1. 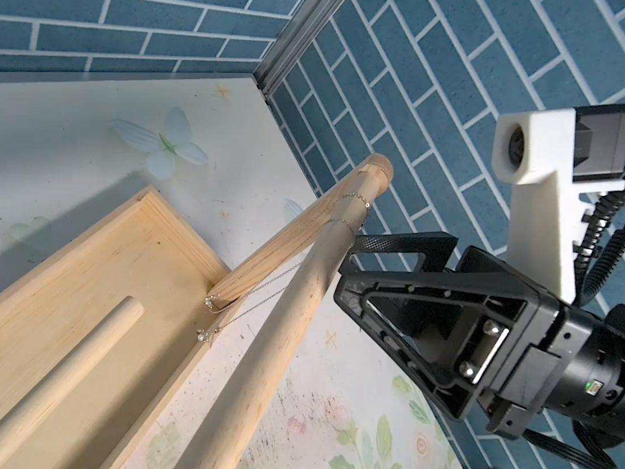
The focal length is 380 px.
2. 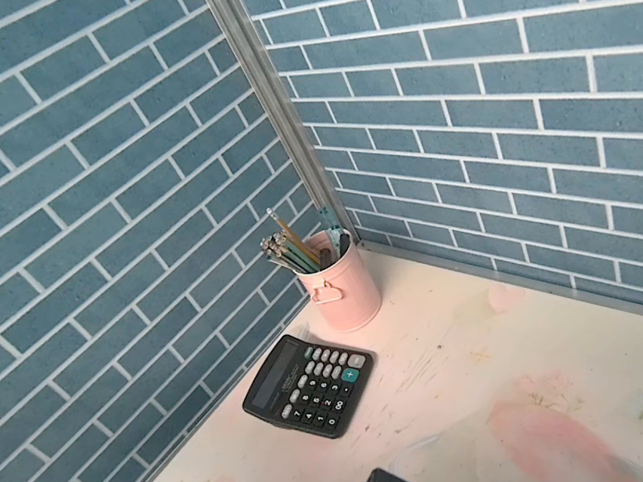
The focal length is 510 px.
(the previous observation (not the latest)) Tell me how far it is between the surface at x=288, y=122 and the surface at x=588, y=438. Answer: approx. 59.8 centimeters
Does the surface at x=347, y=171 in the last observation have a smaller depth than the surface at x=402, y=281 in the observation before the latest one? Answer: no
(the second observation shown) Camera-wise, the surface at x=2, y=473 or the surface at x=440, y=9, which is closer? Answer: the surface at x=440, y=9
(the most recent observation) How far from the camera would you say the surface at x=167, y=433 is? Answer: approx. 81.3 centimeters
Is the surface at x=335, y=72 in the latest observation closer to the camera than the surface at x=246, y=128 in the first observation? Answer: no
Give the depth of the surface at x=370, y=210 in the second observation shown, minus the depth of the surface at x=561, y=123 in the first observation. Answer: 69.6 centimeters
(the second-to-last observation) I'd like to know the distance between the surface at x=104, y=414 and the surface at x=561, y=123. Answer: approx. 36.8 centimeters
